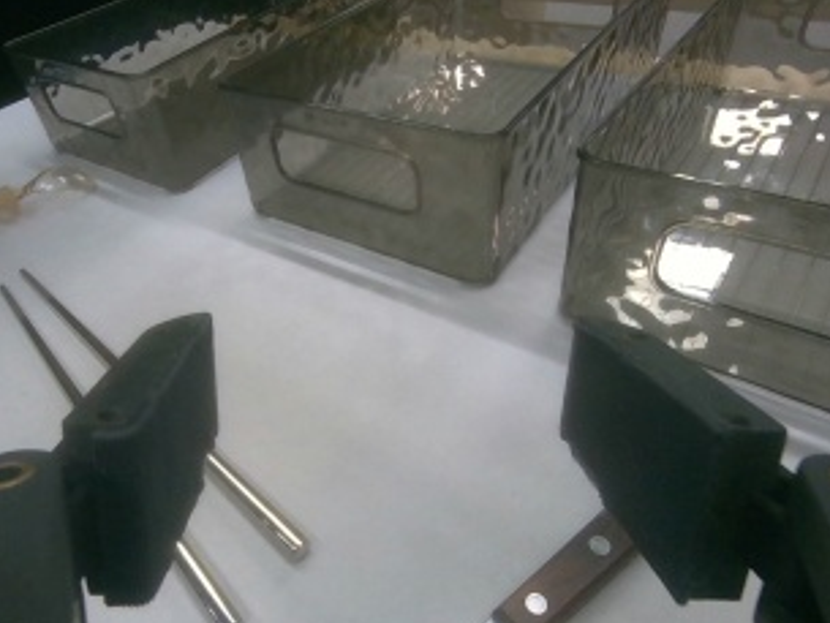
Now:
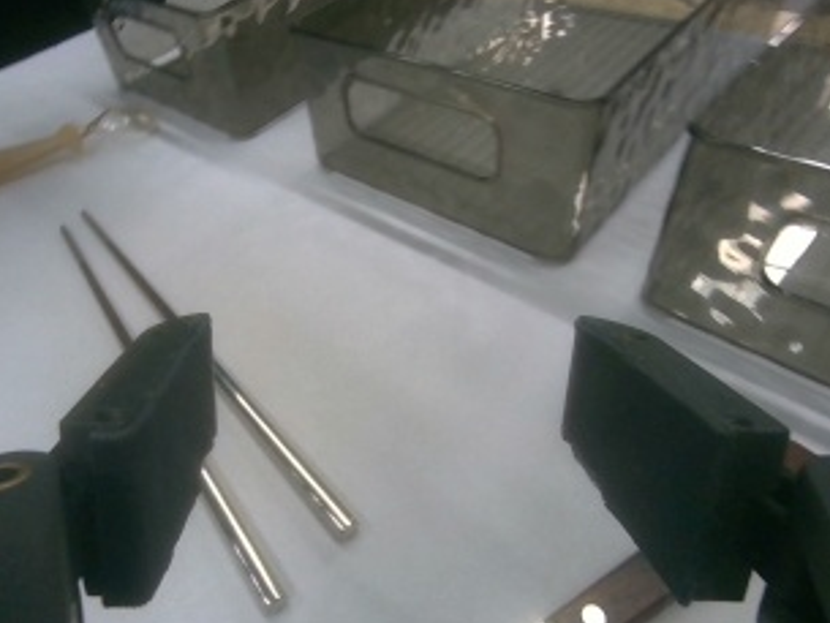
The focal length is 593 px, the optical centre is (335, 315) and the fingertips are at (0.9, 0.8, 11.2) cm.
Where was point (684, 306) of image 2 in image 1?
[597, 315]
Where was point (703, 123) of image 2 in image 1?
[589, 148]
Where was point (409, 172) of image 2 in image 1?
[340, 212]
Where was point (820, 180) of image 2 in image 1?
[694, 192]
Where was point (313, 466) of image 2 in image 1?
[262, 492]
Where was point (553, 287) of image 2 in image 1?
[480, 307]
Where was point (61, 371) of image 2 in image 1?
[4, 425]
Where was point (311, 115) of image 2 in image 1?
[244, 166]
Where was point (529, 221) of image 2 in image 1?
[453, 249]
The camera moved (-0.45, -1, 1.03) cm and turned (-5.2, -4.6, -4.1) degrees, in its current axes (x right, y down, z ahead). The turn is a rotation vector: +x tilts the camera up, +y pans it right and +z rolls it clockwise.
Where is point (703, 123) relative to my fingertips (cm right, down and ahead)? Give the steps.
Same point in image 1: (589, 148)
Lens distortion: small
With the camera's turn undone = (589, 148) rotated by (5.2, 4.6, 4.1) degrees = (671, 102)
Parallax in x = 671 - 703 = -32 px
Pixels from centre = 671 - 335 = 336 px
Depth = (focal length · move right - pixels from centre · move ahead) / parallax = (593 · (-0.45) - 336 · 1.03) / (-32) = (-266.85 - 346.08) / (-32) = -612.93 / (-32) = 19.2 cm
Right of the camera ≈ 12.1 cm
Down from the camera ≈ -6.3 cm
From the fingertips = (right, down, depth) - fingertips = (12.1, -6.3, 19.2) - (0.9, 0.8, 11.2) = (11.2, -7.1, 8.0) cm
Between the fingers? no
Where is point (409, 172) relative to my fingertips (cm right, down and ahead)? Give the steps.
Same point in image 1: (340, 212)
Lens distortion: small
With the camera's turn undone = (340, 212) rotated by (5.2, 4.6, 4.1) degrees = (398, 157)
Parallax in y = 157 - 172 = -15 px
Pixels from centre = 157 - 315 = -158 px
Depth = (focal length · move down - pixels from centre · move ahead) / parallax = (593 · (-1) - (-158) · 1.03) / (-15) = (-593 - (-162.74)) / (-15) = -430.26 / (-15) = 28.7 cm
Right of the camera = (x - centre x) · depth / focal length = (409 - 335) · 28.7 / 593 = 3.6 cm
Down from the camera = (y - centre y) · depth / focal length = (172 - 315) · 28.7 / 593 = -6.9 cm
From the fingertips = (right, down, depth) - fingertips = (3.6, -6.9, 28.7) - (0.9, 0.8, 11.2) = (2.7, -7.7, 17.5) cm
Between the fingers? no
